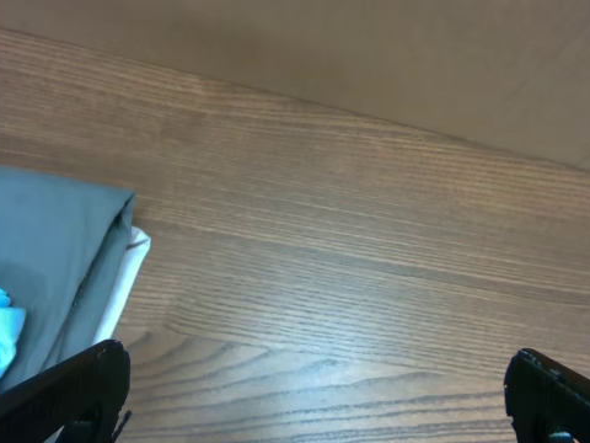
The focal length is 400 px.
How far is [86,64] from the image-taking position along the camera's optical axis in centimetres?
39.8

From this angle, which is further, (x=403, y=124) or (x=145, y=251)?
(x=403, y=124)

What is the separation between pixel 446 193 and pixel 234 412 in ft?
0.950

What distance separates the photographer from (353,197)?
0.390m

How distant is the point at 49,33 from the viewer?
392 millimetres

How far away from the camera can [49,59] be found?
0.393 meters

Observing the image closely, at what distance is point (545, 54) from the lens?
31.5 cm

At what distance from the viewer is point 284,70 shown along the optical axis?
38.6 centimetres

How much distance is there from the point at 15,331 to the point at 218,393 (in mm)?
143

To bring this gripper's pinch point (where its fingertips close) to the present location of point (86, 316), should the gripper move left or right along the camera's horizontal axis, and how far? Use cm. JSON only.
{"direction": "left", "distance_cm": 14.4}

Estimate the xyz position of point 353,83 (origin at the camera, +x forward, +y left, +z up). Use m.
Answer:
(0.384, -0.057, 0.134)

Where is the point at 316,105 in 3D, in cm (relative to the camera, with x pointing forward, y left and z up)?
(42.5, -2.4, 12.4)

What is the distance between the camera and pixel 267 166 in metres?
0.387

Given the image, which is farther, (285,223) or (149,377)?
(285,223)

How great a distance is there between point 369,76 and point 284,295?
0.217 metres

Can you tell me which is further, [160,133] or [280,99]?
[280,99]

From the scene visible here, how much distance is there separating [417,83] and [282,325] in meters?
0.253

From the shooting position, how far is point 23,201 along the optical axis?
0.258 metres

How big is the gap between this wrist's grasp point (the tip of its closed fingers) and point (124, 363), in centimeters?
4.6

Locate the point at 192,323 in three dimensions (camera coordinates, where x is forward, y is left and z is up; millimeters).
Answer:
(320, 80, -80)

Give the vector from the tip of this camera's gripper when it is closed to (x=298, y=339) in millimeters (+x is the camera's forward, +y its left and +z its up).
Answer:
(233, 3, -62)

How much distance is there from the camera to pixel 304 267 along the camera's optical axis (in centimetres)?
35.3

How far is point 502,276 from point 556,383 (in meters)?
0.348

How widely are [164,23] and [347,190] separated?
0.221m

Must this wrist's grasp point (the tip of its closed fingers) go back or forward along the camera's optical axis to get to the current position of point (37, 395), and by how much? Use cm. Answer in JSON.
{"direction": "back", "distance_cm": 2.6}

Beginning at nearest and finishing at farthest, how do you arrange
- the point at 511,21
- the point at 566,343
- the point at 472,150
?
the point at 511,21 < the point at 566,343 < the point at 472,150

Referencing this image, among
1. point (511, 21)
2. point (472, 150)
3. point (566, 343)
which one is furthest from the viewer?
point (472, 150)
